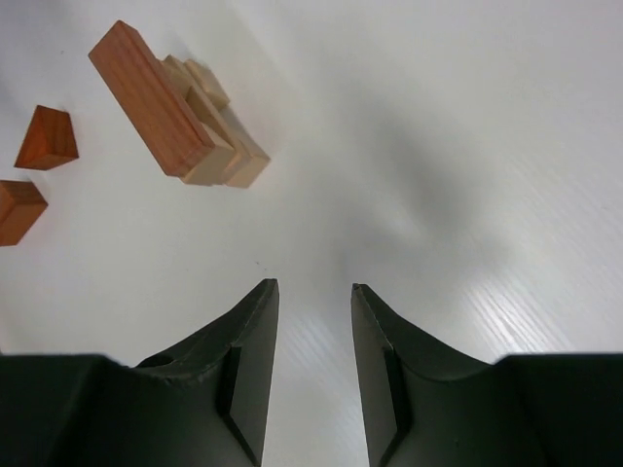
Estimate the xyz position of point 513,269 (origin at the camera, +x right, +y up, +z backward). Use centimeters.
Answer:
(12.5, -2.0, -24.3)

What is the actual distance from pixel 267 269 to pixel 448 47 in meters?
0.198

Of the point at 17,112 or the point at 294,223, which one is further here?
the point at 17,112

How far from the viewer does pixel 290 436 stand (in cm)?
29.5

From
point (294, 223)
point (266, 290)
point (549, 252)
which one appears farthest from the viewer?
point (294, 223)

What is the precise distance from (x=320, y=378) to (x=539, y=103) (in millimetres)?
237

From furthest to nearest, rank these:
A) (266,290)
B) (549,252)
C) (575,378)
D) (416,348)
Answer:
(549,252)
(266,290)
(416,348)
(575,378)

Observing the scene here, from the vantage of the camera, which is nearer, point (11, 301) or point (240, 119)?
point (240, 119)

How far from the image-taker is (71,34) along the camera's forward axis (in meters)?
0.332

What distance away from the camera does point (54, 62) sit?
0.339 m

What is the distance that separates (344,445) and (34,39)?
1.438ft

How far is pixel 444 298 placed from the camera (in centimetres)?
25.7

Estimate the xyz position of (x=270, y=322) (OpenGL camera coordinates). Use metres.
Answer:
(-0.017, -0.030, -0.135)

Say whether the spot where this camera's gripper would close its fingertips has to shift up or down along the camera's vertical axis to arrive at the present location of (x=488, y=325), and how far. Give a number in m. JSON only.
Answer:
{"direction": "down", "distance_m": 0.036}

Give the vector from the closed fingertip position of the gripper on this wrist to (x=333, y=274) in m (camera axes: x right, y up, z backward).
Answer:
(0.013, -0.005, -0.129)

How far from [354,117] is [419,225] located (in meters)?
0.087

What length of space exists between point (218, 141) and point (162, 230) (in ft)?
0.409

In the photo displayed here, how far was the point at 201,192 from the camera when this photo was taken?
0.305 m

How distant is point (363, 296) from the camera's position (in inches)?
4.96

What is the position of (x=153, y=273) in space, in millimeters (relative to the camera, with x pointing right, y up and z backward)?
(-140, -30, -322)

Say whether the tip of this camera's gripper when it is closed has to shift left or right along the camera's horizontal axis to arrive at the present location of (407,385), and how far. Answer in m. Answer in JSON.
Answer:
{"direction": "right", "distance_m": 0.018}

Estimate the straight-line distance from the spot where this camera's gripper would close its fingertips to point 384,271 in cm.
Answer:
12.8

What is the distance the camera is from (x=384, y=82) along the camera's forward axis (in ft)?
0.850

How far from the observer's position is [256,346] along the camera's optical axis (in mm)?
105

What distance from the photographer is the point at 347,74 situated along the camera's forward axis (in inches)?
10.48

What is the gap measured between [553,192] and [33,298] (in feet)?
1.466

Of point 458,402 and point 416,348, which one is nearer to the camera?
point 458,402
